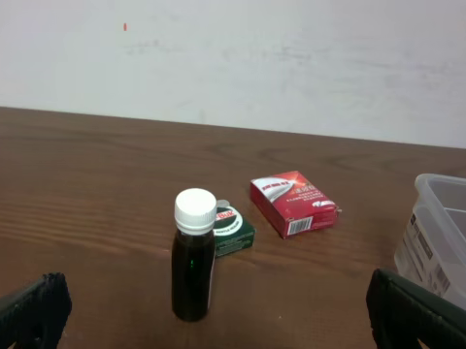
Keeping the red box seen at (x=291, y=205) where it is, which way must the white cap seen at (x=195, y=210) be moved to reach it, right or left?
Answer: right
The green packet stays still: does the gripper need to go right to line up with it? Yes or no?
Answer: Yes.
What is the depth of the green packet relative to the white cap seen at (x=195, y=210), as seen from the camera: farther or closer?
Answer: farther
To get the red box seen at (x=291, y=205) over to the white cap seen at (x=195, y=210), would it have to move closer to the camera or farther from the camera?
Answer: closer
